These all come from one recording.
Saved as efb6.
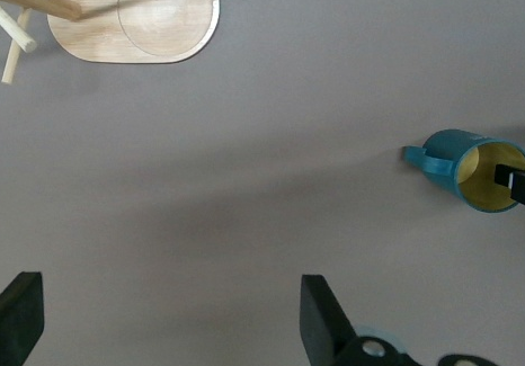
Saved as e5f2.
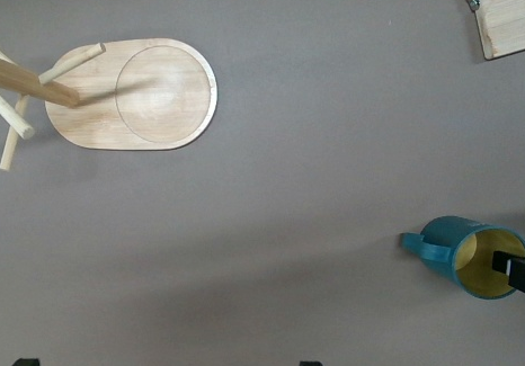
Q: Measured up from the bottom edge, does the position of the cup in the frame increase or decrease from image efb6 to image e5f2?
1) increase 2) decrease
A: 2
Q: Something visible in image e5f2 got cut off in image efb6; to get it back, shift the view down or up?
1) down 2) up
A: 2
